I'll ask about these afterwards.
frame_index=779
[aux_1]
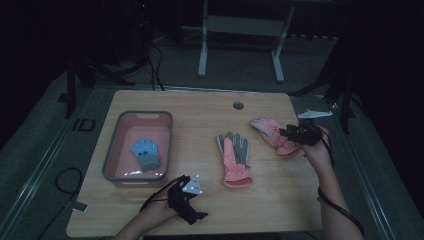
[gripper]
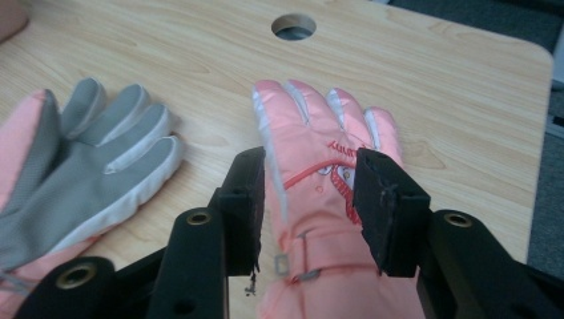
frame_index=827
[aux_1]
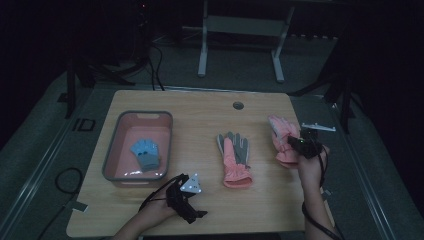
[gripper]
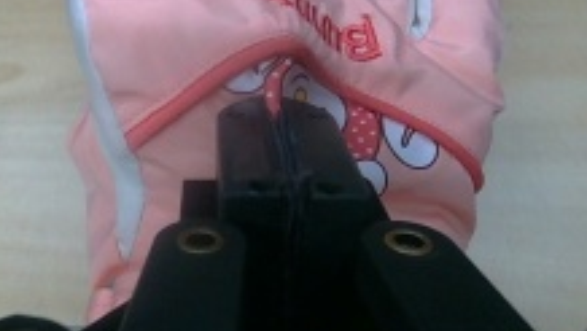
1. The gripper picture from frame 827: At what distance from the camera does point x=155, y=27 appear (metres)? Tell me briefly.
From the lens, point x=155, y=27 is about 0.112 m away.
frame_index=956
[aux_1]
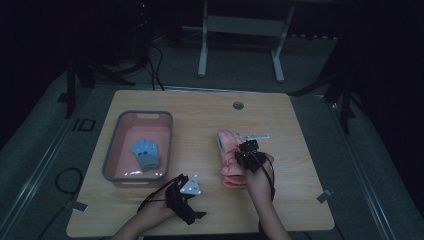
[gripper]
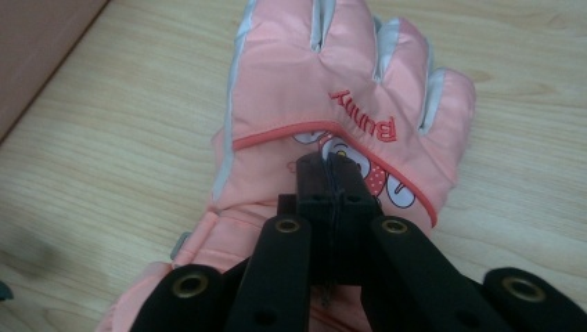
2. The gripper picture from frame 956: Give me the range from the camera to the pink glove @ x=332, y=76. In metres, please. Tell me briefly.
The depth of the pink glove @ x=332, y=76 is 0.117 m.
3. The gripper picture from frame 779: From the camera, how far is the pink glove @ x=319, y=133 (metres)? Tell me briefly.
The pink glove @ x=319, y=133 has a depth from the camera of 0.186 m.
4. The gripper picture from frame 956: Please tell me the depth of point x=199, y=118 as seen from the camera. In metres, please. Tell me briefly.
Seen from the camera, point x=199, y=118 lies at a depth of 0.206 m.
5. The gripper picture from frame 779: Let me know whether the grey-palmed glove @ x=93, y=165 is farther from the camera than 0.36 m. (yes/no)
No.
